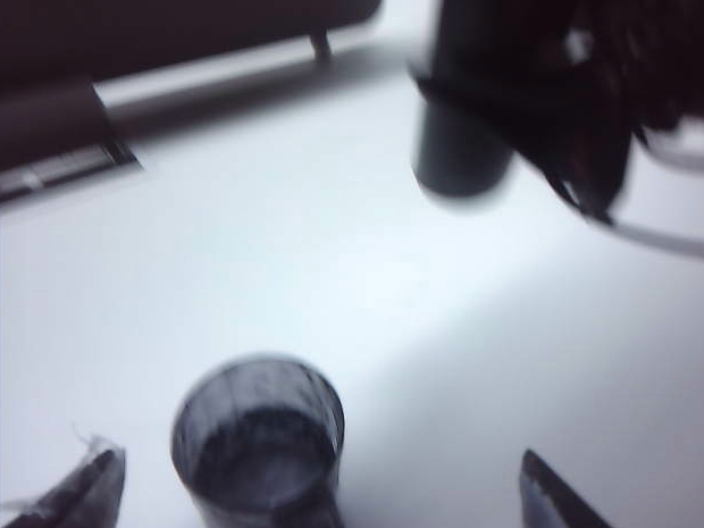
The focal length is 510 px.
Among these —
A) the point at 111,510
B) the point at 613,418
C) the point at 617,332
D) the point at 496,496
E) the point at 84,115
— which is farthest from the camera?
the point at 84,115

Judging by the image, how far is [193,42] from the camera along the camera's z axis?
1.993 ft

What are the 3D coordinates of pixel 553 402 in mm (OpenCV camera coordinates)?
(141, 97, 357)

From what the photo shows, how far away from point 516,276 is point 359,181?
0.19m

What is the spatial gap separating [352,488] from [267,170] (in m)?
0.34

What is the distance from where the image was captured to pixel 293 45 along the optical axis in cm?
74.4

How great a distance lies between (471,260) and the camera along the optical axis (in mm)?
456

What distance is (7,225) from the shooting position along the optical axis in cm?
45.7

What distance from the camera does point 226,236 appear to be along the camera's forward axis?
18.18 inches

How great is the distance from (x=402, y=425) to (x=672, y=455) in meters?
0.18

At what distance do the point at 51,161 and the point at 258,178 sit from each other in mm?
205

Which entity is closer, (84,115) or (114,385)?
(114,385)

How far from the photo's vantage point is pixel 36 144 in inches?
21.20

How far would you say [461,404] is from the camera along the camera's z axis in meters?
0.35

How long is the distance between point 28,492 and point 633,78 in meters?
0.37

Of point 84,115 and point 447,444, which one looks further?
point 84,115

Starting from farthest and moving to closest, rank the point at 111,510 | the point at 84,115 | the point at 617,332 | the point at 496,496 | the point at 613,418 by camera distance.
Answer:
1. the point at 84,115
2. the point at 617,332
3. the point at 613,418
4. the point at 496,496
5. the point at 111,510

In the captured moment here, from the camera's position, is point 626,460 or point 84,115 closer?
point 626,460

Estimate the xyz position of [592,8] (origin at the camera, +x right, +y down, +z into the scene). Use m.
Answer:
(0.092, -0.098, 0.196)

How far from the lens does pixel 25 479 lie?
0.999ft

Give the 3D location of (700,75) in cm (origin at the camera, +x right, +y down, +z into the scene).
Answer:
(13.3, -7.2, 19.3)

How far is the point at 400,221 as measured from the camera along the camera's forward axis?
48.9 centimetres
